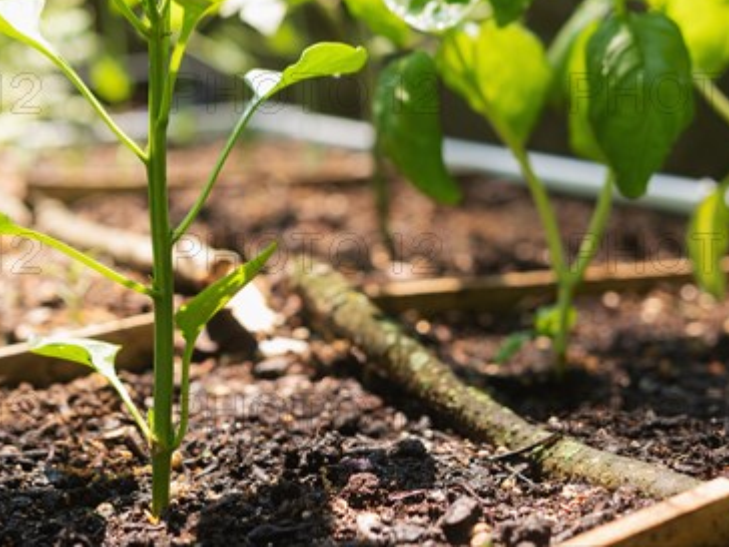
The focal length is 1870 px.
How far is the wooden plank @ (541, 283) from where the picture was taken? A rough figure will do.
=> 42 in
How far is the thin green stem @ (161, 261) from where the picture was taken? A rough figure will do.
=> 29 in
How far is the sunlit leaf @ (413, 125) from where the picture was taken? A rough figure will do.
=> 34 in
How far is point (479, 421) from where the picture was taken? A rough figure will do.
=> 32 in
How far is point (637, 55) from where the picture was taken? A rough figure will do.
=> 32 in
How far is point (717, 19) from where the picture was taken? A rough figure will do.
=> 37 in
